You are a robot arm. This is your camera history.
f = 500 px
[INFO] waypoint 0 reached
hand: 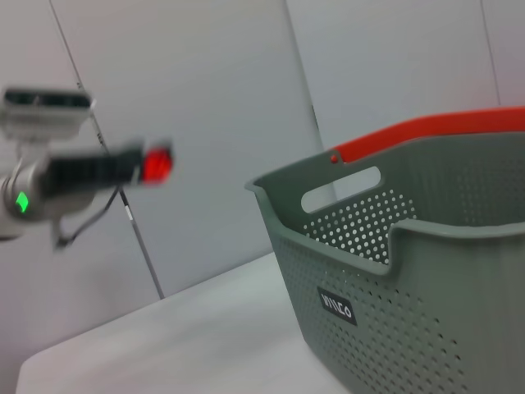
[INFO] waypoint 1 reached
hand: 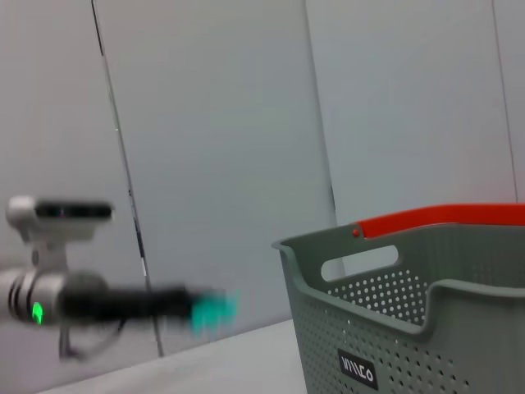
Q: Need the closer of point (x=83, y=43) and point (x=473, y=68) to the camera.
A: Should be point (x=473, y=68).
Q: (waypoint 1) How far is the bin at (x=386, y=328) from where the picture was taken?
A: It's roughly 36.5 centimeters from the lens.
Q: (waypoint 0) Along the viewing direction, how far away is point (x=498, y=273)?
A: The depth is 24.5 centimeters.
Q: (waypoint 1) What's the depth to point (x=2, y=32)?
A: The depth is 76.6 centimeters.
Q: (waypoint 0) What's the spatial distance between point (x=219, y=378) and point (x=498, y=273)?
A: Around 40.7 centimeters.
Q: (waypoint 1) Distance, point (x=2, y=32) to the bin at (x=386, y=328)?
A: About 72.5 centimeters.
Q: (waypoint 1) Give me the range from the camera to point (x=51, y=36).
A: About 78.8 centimeters from the camera.
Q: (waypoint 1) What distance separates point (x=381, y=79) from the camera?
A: 78.6 centimeters from the camera.
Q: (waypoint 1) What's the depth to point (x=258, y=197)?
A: It's 90.9 centimeters away.
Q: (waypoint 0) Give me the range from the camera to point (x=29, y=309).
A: I'd say 80.2 centimeters.
